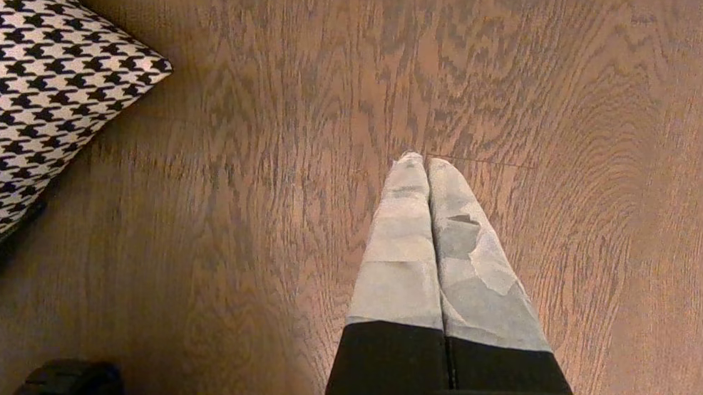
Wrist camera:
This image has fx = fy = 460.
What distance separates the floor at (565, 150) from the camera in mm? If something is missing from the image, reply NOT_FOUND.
556
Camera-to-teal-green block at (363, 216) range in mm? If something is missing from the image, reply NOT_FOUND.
NOT_FOUND
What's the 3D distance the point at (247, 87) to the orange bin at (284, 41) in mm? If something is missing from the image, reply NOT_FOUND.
NOT_FOUND
